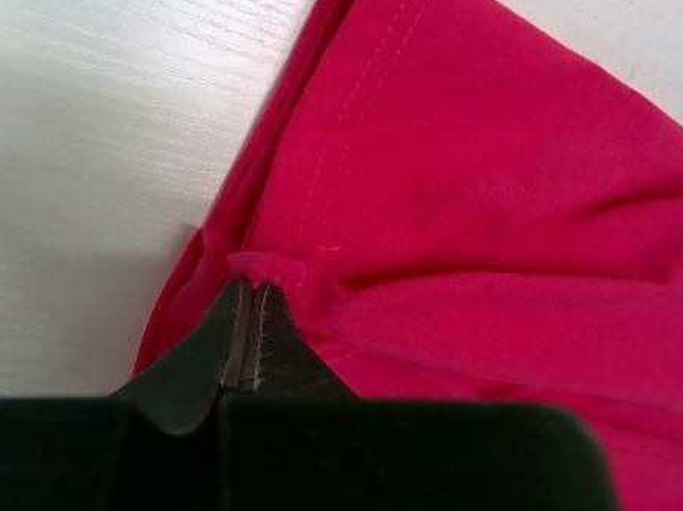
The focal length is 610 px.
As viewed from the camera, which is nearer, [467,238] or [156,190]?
[156,190]

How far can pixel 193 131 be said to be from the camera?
0.528 feet

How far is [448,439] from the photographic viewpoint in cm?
3.4

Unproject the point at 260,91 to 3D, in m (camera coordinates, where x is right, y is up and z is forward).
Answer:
(-0.022, 0.045, 0.163)

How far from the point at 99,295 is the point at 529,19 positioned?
0.150 metres

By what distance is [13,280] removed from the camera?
15.9 centimetres

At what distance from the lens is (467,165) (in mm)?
184

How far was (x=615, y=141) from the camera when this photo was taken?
7.64 inches

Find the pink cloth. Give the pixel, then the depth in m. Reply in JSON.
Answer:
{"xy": [521, 224], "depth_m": 0.194}

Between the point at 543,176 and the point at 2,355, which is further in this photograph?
the point at 543,176

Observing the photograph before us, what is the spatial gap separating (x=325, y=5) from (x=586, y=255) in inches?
4.61

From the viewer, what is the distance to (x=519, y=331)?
20.8 centimetres

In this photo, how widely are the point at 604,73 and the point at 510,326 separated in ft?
0.273

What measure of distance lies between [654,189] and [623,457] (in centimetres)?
11.4

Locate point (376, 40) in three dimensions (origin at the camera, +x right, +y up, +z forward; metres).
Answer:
(0.009, 0.058, 0.162)

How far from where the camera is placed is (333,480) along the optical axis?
0.032 meters

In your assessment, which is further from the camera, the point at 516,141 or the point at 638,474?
the point at 638,474

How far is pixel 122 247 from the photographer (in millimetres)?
166
